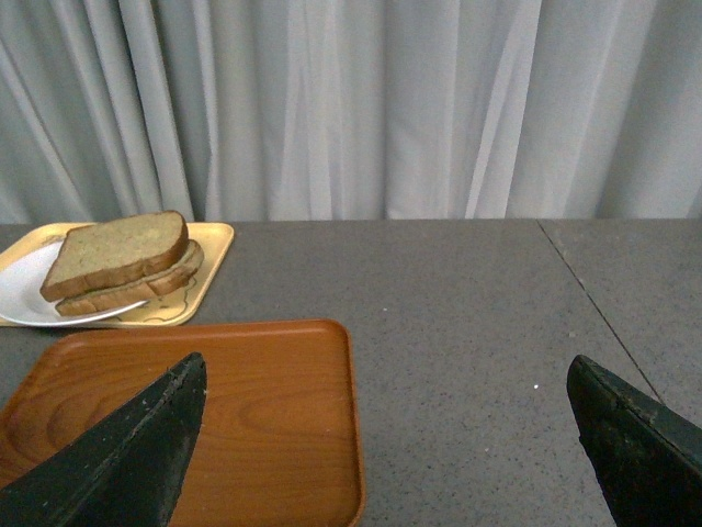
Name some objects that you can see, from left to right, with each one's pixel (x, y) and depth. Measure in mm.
white plate: [22, 302]; 522 mm
bread sandwich: [128, 260]; 459 mm
light yellow tray: [174, 309]; 509 mm
white curtain: [215, 110]; 590 mm
brown wooden tray: [279, 441]; 359 mm

